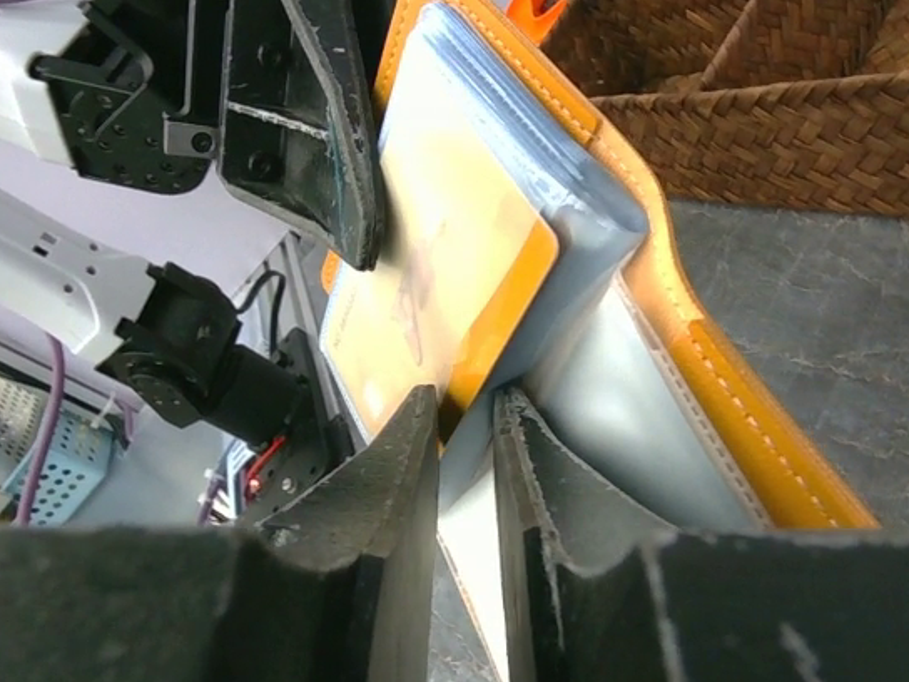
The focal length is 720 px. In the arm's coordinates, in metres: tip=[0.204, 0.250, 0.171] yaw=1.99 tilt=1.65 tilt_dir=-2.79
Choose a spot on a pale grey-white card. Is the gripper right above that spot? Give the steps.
Pale grey-white card: pixel (428, 231)
Going straight down, the gripper lands at: (464, 397)
Offset right in the picture ≈ 0.011 m (measured parallel to the ground, though from here the point appears left of the landing spot)
Offset up in the picture ≈ 0.022 m
Picture right, in the arm's axes = (cos(yaw), sin(yaw)) = (cos(1.99), sin(1.99)) = (-0.407, 0.913)
Picture up, in the arm's axes = (-sin(yaw), cos(yaw)) = (-0.913, -0.407)
Move = offset right × picture right + offset up × picture up = 0.011 × (-0.407, 0.913) + 0.022 × (-0.913, -0.407) = (-0.025, 0.001) m
Goal = tip + move = (0.204, 0.250) + (-0.025, 0.001) = (0.179, 0.251) m
Distance to move = √((-0.025)² + 0.001²) = 0.025 m
Lined up (within 0.02 m)? 0.025 ≥ 0.02, so no
